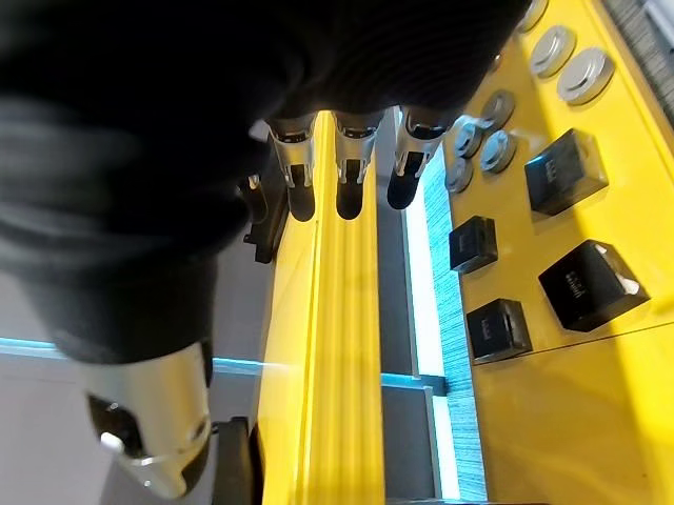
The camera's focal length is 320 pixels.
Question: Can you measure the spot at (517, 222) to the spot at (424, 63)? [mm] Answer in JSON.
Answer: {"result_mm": 638}

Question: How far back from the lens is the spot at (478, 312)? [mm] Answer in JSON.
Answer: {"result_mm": 631}

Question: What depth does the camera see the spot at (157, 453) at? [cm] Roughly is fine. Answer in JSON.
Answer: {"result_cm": 12}

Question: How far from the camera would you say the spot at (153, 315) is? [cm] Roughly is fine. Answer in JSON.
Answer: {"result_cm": 7}

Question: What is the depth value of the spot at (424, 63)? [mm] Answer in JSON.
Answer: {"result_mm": 70}

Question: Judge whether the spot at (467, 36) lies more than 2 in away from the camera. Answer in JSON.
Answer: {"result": true}

